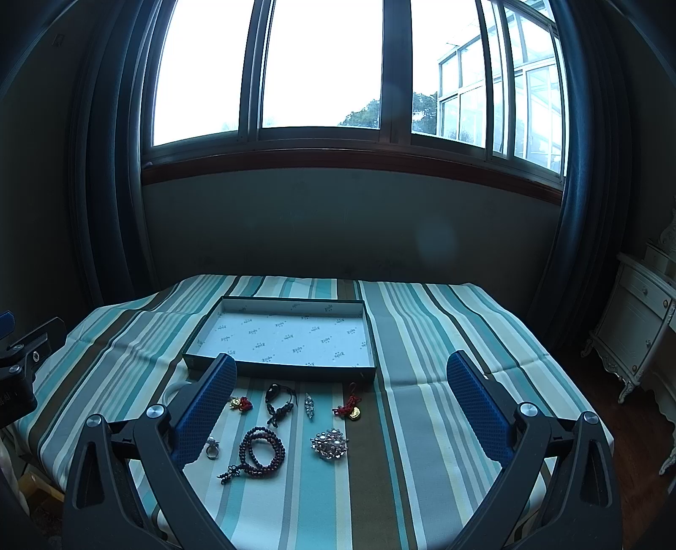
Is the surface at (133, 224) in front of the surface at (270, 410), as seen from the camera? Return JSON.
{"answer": false}
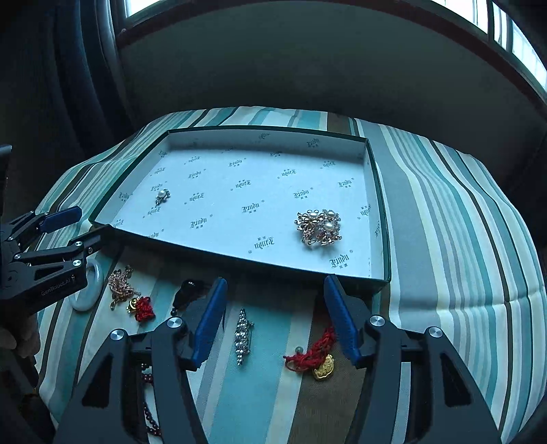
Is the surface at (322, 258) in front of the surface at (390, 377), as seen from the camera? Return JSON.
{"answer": false}
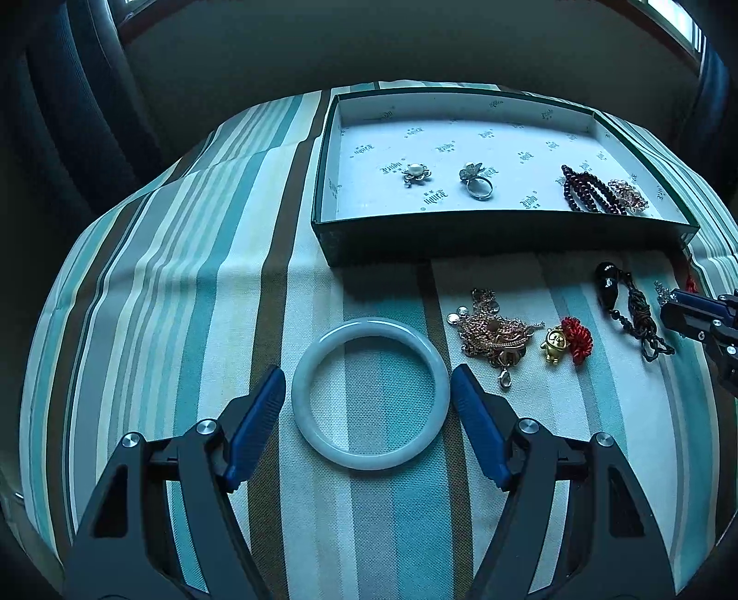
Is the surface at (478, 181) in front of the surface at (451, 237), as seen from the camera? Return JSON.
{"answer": false}
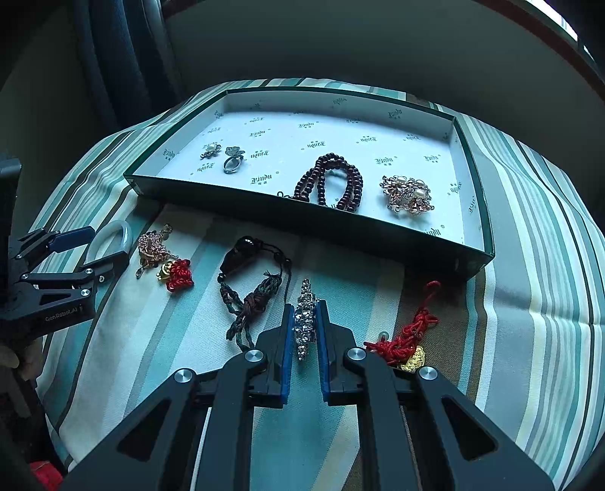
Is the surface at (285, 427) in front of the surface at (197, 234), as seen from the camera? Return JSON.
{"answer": true}
